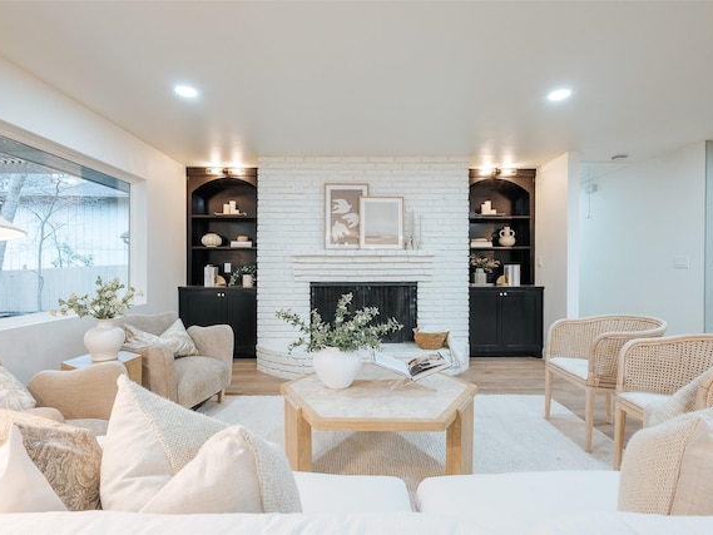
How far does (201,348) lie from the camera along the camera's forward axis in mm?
3126

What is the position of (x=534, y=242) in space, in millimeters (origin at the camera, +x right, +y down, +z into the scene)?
(2273, -318, 4794)

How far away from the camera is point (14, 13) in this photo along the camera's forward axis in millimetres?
1818

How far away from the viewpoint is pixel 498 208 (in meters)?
5.14

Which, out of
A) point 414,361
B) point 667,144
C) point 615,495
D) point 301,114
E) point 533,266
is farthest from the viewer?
point 533,266

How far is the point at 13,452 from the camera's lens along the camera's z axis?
0.69m

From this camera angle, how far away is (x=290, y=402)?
201 cm

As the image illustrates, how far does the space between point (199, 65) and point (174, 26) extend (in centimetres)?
36

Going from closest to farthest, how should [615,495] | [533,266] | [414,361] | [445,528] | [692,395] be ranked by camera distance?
1. [445,528]
2. [615,495]
3. [692,395]
4. [414,361]
5. [533,266]

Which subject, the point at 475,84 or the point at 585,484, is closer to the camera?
the point at 585,484

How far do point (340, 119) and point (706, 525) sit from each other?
10.2 feet

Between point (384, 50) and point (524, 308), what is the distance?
3.58 metres

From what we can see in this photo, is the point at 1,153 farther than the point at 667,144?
No

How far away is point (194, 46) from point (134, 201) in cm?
234

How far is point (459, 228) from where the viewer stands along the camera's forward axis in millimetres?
4400

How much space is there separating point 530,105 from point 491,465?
97.2 inches

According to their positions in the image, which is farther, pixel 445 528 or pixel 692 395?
pixel 692 395

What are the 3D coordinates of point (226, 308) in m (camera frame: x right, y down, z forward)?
(-1.57, 0.50, 4.63)

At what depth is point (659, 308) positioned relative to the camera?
4.12 metres

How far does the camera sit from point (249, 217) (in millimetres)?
4828

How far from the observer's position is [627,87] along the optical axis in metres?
2.47

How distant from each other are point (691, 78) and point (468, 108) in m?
1.37

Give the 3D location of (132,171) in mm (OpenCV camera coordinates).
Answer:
(-2085, -897, 3585)
